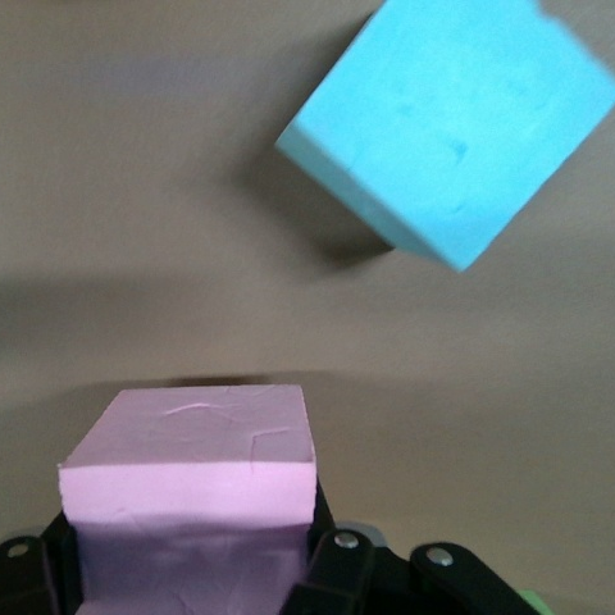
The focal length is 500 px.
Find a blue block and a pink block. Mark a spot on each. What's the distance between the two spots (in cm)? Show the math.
Blue block: pixel (455, 103), depth ≈ 12.6 cm
Pink block: pixel (187, 487), depth ≈ 11.5 cm
Gap across the image ≈ 11.6 cm
Depth gap = 12.6 - 11.5 = 1.1 cm
Straight-line distance = sqrt(gap across the image^2 + depth gap^2) = sqrt(11.6^2 + 1.1^2) = 11.7 cm
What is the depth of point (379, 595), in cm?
10.2
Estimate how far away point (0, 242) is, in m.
0.195
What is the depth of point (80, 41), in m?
0.178
